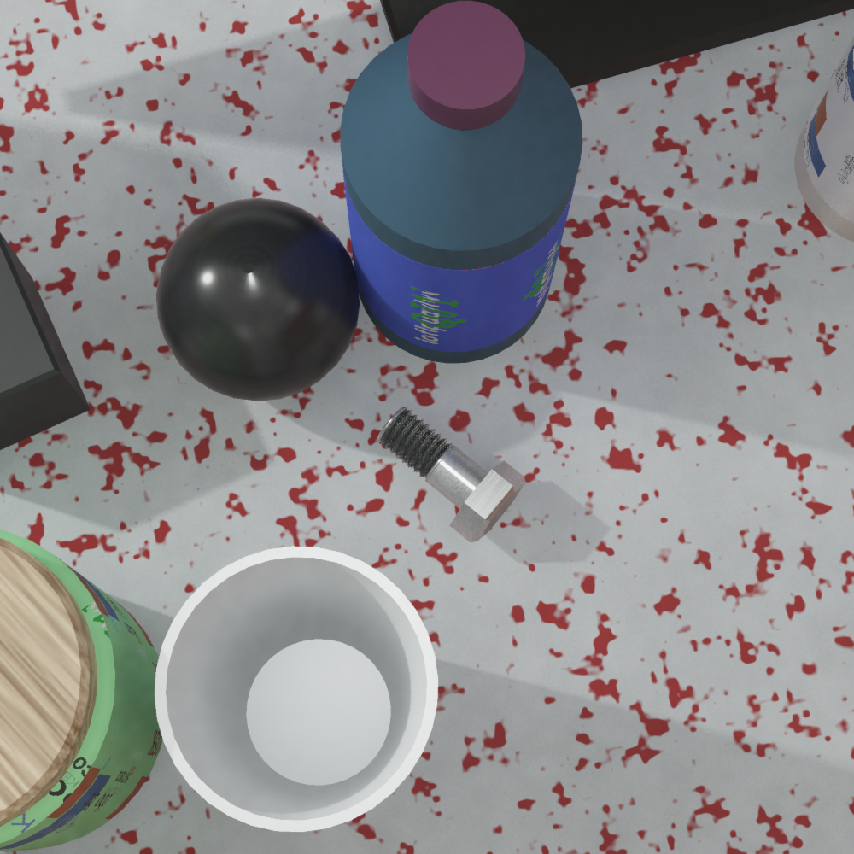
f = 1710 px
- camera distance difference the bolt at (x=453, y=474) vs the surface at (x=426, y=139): 110 mm
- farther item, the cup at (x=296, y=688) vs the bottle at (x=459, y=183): the cup
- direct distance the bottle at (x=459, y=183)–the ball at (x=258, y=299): 96 mm
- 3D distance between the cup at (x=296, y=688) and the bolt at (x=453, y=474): 88 mm
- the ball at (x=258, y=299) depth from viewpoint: 532 mm
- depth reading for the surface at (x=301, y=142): 613 mm
